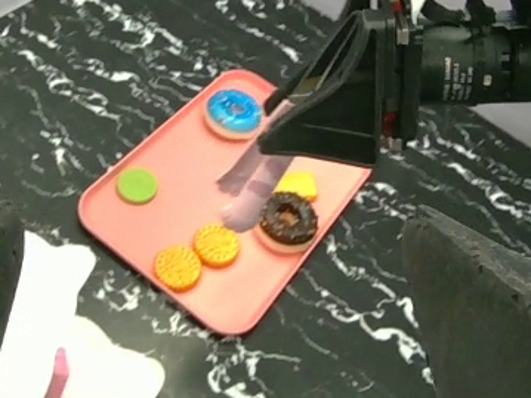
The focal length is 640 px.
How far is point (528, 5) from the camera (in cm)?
35.2
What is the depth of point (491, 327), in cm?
10.1
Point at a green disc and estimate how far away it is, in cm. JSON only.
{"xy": [138, 182], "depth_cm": 69.2}
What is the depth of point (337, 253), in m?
0.695
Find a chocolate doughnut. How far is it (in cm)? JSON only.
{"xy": [290, 219], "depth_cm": 68.5}
